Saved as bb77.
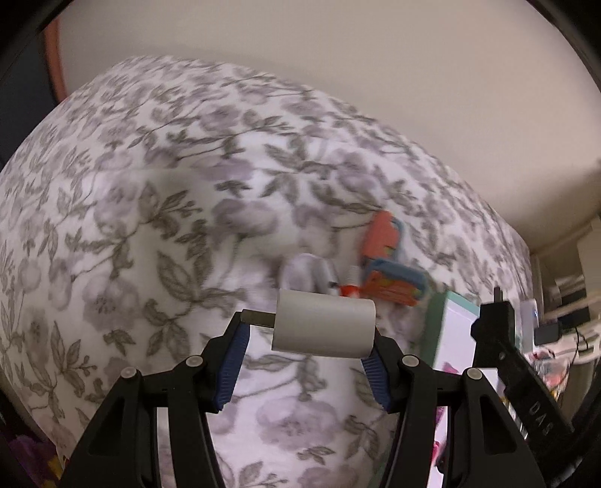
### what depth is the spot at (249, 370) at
178 millimeters from the camera.

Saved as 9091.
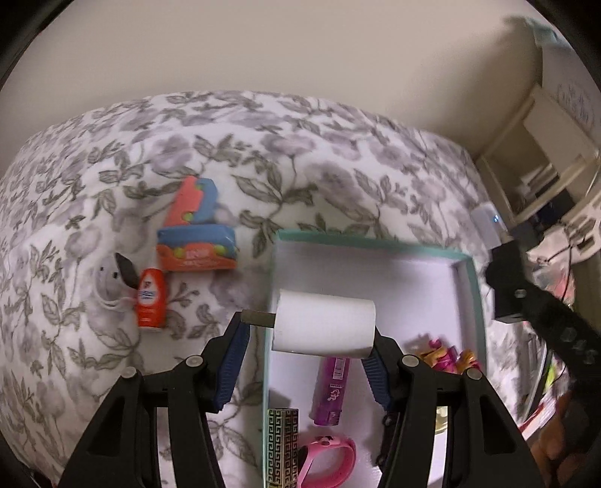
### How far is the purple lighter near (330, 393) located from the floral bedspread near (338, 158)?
It comes to 270 millimeters.

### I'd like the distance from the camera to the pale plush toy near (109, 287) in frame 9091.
I'd estimate 171 millimeters.

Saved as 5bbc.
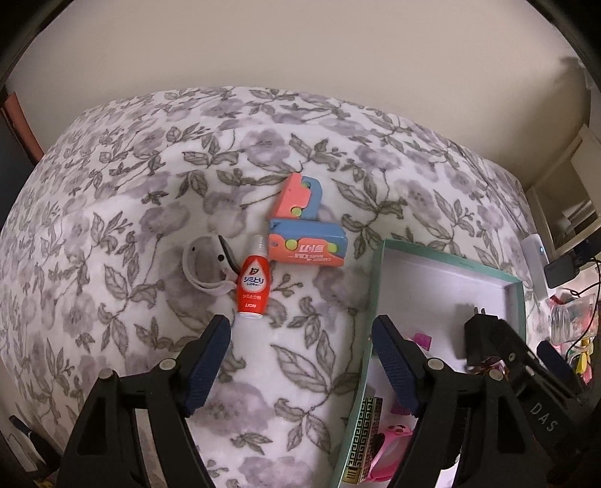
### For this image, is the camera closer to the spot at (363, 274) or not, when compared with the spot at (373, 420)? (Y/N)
N.

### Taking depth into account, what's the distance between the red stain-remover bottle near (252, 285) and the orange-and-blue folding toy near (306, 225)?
Estimated: 69 millimeters.

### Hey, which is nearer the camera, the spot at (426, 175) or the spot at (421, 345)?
The spot at (421, 345) is closest.

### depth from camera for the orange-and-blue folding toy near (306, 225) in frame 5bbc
Estimated at 199 millimeters.

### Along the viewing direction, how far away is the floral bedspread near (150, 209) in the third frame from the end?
The camera is 204 millimeters from the floral bedspread near (150, 209) in the third frame from the end.

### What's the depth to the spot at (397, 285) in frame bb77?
About 215 millimeters from the camera.

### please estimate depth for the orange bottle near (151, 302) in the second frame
I'd estimate 160 millimeters.

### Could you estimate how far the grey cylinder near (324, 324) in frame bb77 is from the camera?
Approximately 90 millimeters.

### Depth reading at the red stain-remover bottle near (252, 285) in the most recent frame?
Estimated at 191 millimeters.

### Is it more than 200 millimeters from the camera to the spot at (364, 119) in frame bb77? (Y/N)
Y.

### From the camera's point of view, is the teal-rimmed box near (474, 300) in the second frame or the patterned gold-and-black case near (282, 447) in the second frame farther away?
The teal-rimmed box sits farther back.

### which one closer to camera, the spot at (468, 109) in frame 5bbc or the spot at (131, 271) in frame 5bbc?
Going with the spot at (131, 271) in frame 5bbc.

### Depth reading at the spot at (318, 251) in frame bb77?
Maybe 236 millimeters.

